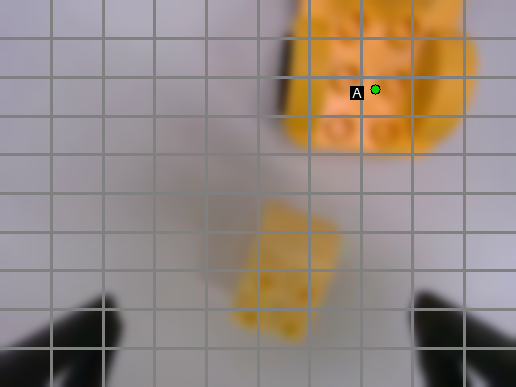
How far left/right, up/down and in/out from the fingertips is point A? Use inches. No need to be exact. right 1 inch, up 2 inches and forward 2 inches
